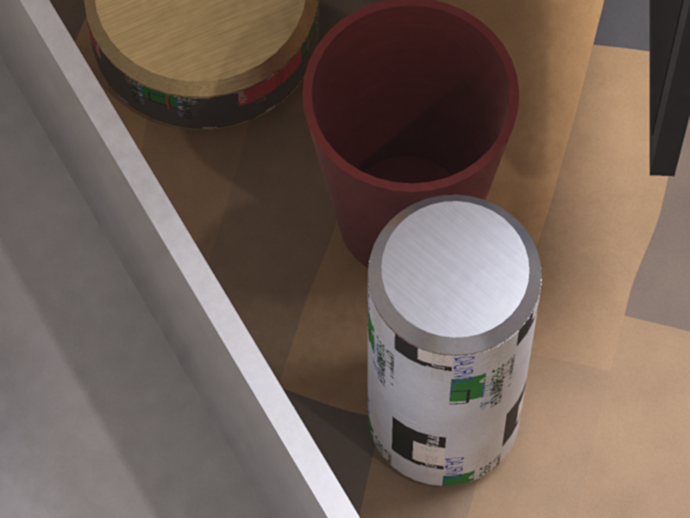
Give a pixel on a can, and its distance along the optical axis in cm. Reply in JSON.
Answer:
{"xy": [449, 337], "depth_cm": 79.9}

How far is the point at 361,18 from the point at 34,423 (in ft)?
0.604

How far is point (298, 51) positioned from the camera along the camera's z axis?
0.956 metres

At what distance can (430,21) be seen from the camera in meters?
0.890

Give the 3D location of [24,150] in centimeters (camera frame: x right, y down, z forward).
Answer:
(-11.7, -4.0, 97.0)

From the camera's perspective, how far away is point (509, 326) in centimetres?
80.2

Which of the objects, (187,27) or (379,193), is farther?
(187,27)

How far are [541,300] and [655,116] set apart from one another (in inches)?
5.00

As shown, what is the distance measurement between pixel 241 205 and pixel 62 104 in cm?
9.8

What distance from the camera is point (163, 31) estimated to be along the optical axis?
0.953m

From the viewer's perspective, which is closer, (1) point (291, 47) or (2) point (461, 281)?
(2) point (461, 281)

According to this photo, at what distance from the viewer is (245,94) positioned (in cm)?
95.2

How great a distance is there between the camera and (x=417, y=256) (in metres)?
0.810

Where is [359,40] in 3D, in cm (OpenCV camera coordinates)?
(0.5, -7.3, 89.3)

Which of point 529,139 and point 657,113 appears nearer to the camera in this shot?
point 657,113

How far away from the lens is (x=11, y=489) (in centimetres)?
91.9

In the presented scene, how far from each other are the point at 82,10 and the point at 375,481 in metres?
0.215

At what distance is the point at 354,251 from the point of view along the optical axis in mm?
948
